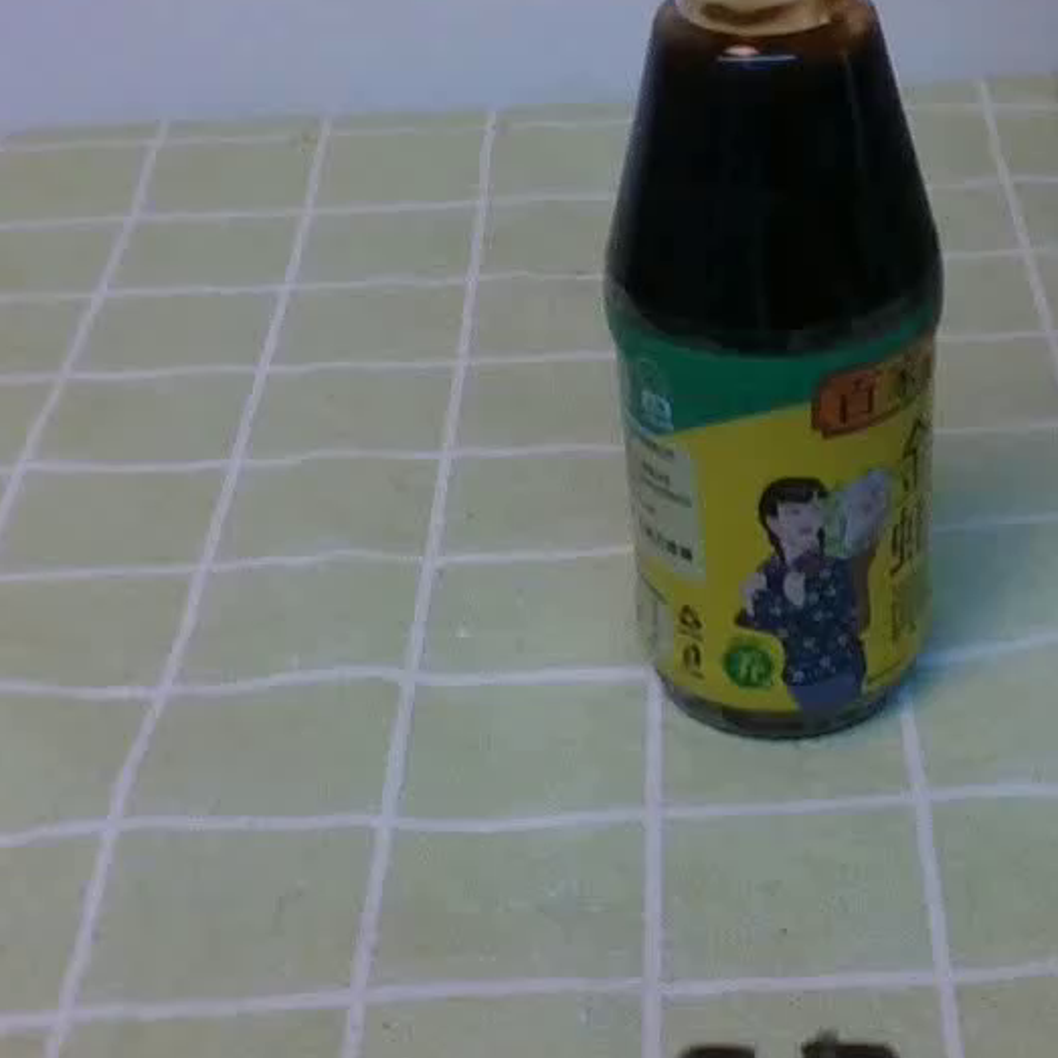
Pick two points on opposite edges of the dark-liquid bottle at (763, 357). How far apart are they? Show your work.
Actual size ~ 5.2 cm
Endpoints: (618, 357), (933, 357)
Size in the image = 933 - 618 = 315 px
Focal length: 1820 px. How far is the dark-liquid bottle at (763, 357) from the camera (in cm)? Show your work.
Distance from the camera = focal length * actual size / size in the image = 1820 * 5.2 / 315 = 30.0 cm
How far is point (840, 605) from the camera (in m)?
0.322
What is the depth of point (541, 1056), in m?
0.292
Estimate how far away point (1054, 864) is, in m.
0.317
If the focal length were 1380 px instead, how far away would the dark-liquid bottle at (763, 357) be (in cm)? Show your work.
Distance from the camera = focal length * actual size / size in the image = 1380 * 5.2 / 315 = 22.8 cm
